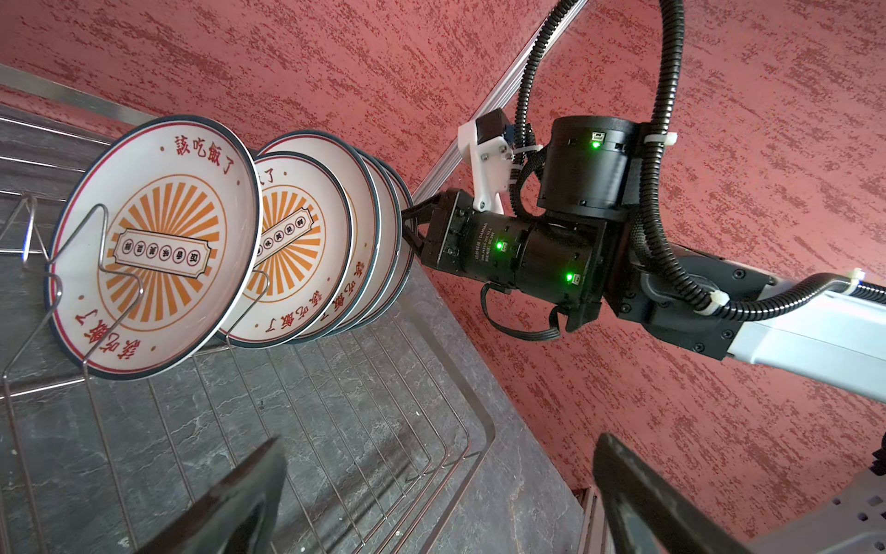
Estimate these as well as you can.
Input: The lettered plate at pixel (324,147) within 20 cm of the fingers' ends?
Output: No
Input: How far ahead of the fingertips is the dish rack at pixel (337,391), measured along the gripper's pointing direction, in cm? Round it. Number only.
Output: 21
Input: Is the dish rack sitting left or right of the fingertips?
Output: left
